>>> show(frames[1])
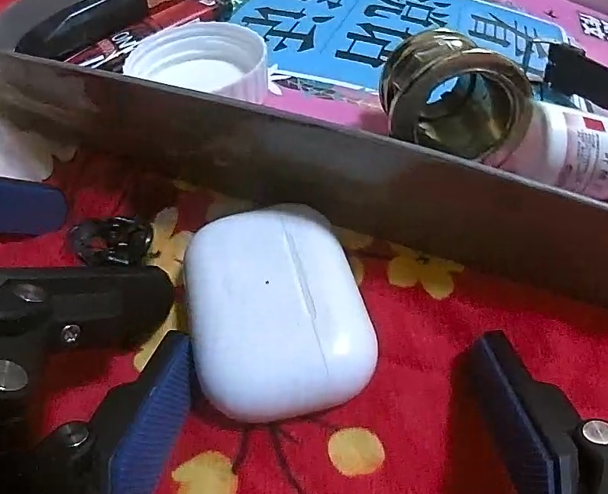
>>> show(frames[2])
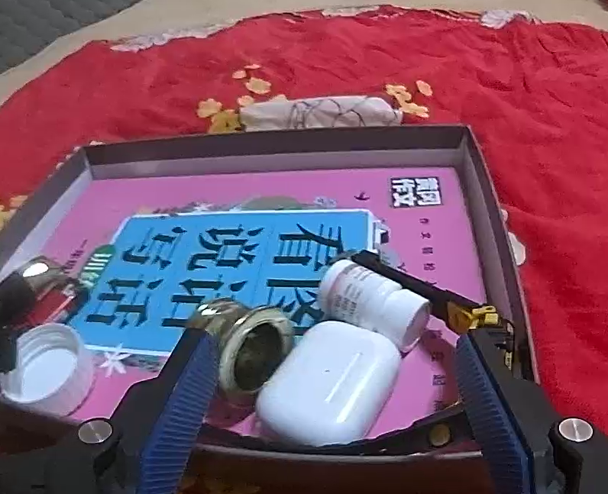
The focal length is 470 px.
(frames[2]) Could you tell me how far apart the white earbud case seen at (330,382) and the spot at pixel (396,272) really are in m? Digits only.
0.063
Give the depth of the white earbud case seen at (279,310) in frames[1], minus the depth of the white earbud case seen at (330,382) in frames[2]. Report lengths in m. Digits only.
-0.061
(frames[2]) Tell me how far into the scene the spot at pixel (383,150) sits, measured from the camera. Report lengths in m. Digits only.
0.314
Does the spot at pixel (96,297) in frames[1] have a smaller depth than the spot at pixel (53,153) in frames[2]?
yes
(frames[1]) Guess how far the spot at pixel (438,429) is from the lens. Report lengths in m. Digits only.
0.103
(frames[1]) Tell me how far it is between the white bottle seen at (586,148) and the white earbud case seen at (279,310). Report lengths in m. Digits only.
0.096
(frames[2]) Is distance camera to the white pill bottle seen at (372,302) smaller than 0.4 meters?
yes
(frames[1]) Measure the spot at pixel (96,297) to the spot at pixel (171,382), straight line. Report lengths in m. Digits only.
0.026
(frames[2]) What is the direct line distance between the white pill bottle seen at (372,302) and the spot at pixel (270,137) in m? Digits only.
0.170
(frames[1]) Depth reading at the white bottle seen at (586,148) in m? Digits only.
0.115
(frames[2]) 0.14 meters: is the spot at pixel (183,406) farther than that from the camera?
no
